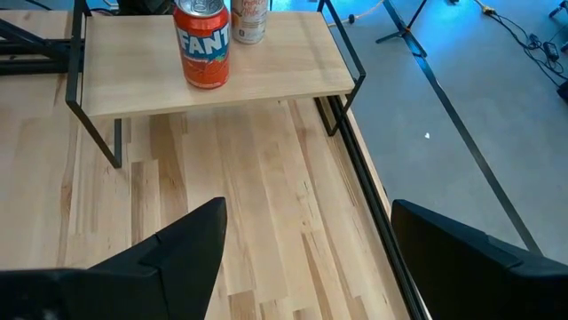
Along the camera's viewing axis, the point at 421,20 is 2.4 meters out.
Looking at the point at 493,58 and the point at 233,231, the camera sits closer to the point at 233,231.
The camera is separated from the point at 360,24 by 2.3 meters.
